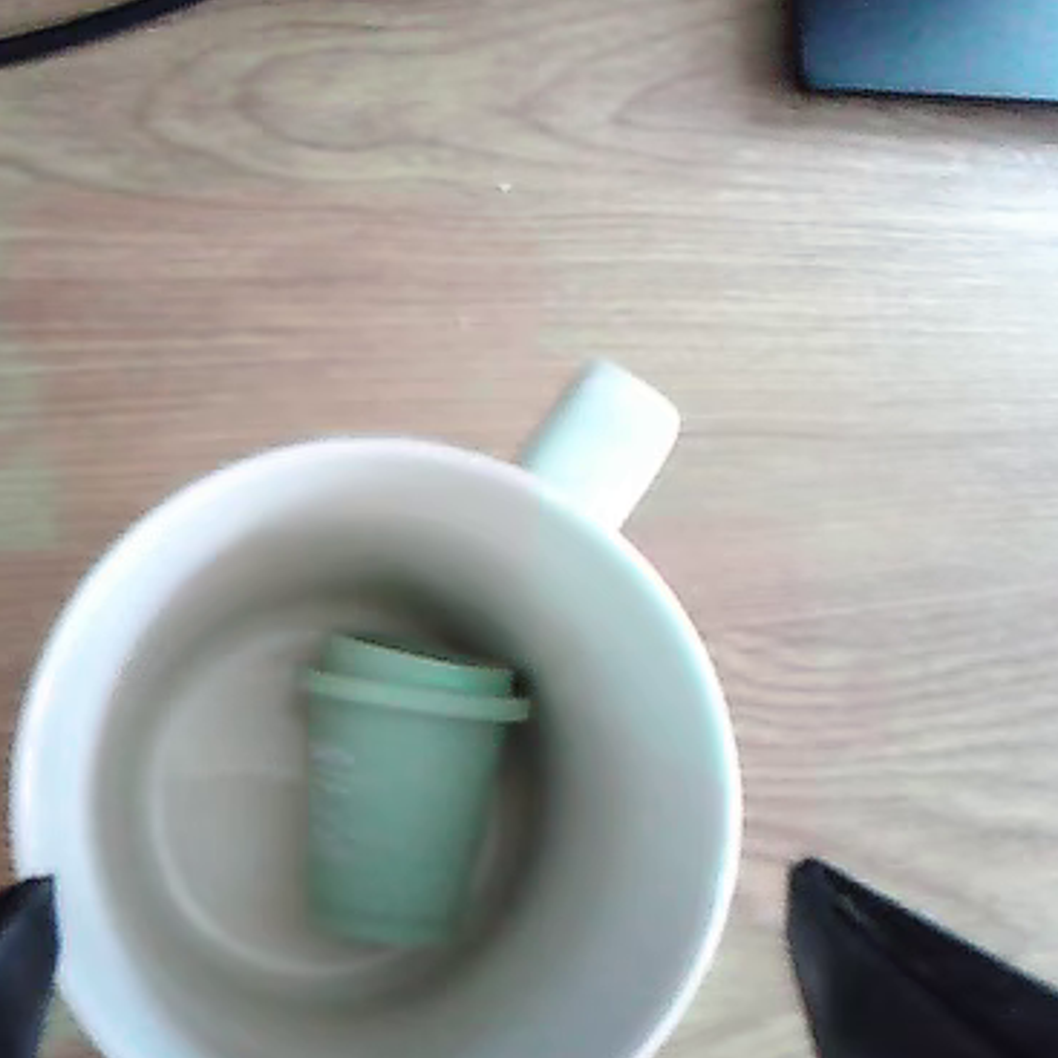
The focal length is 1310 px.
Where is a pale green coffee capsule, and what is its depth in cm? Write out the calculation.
Pixel: (410, 788)
Endpoints: (364, 944), (427, 654)
Span in the image = √((427 - 364)² + (944 - 654)²) = 297 px
Actual span ≈ 4.8 cm
Depth = focal length × actual span / span in the image = 1310 × 4.8 / 297 = 21.2 cm
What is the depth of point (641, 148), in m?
0.252
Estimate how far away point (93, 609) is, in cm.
15.0
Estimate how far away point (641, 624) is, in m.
0.157
